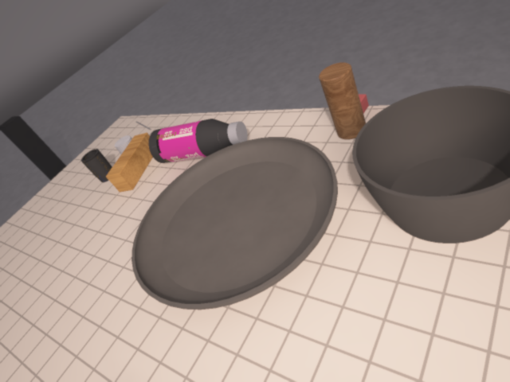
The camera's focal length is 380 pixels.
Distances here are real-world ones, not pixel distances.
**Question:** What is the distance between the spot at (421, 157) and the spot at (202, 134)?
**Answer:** 270 mm

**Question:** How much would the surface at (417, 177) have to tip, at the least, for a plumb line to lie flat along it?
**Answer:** 90°

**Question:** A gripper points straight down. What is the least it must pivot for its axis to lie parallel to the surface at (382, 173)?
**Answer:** 16°

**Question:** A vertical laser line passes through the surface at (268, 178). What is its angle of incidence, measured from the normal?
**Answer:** 0°

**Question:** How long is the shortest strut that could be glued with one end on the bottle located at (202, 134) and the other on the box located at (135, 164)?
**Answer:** 37 mm

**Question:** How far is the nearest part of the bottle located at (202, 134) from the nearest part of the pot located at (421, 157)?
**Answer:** 194 mm

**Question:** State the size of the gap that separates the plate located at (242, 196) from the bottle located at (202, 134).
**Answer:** 5 mm

